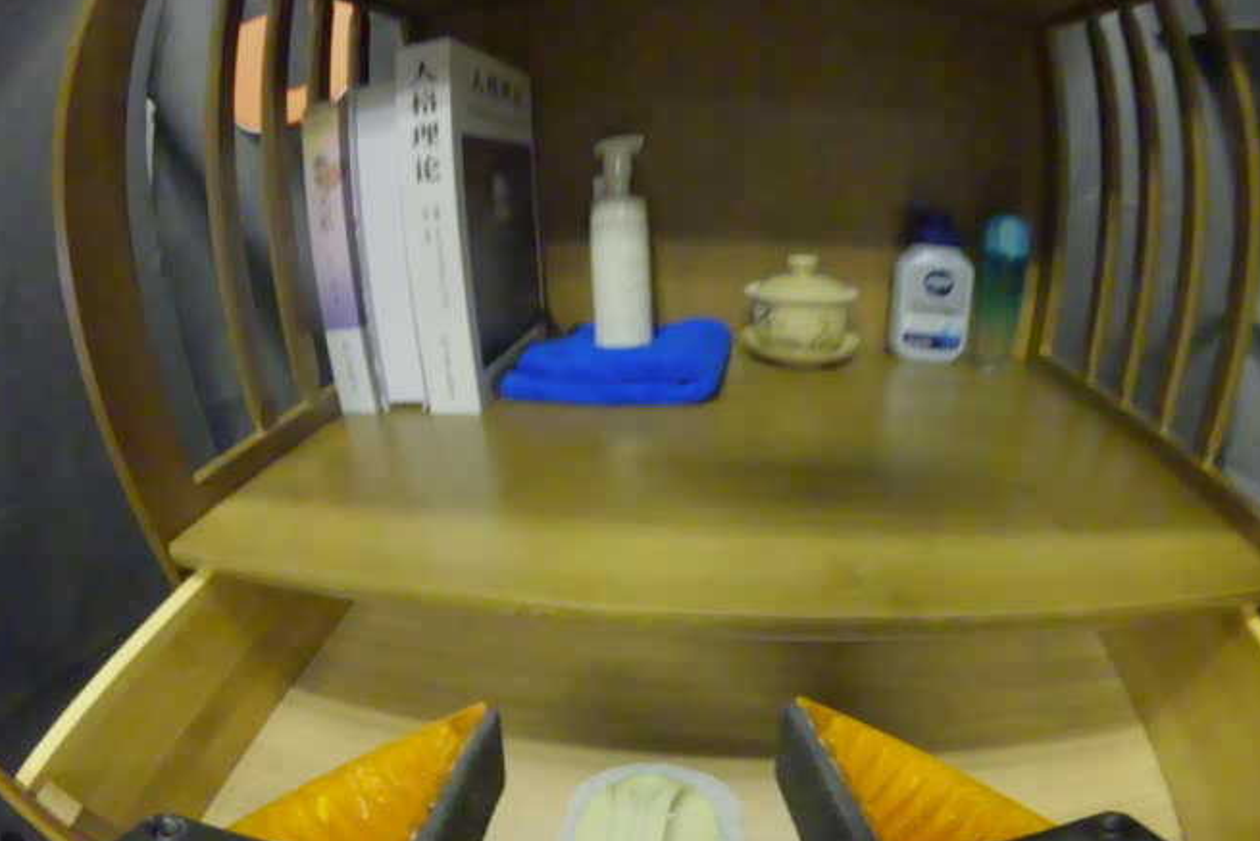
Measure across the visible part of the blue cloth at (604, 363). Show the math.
Actual size ~ 14.0 cm
Opposite edges: (511, 367), (727, 359)
Size in pixels = sqrt((727 - 511)**2 + (367 - 359)**2) = 216 px
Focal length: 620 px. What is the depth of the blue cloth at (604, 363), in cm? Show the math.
Depth = focal length * actual size / size in pixels = 620 * 14.0 / 216 = 40.2 cm
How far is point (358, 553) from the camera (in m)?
0.230
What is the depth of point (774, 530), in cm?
23.9
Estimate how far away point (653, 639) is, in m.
0.348
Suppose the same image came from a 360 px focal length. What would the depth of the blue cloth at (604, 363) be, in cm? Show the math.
Depth = focal length * actual size / size in pixels = 360 * 14.0 / 216 = 23.3 cm
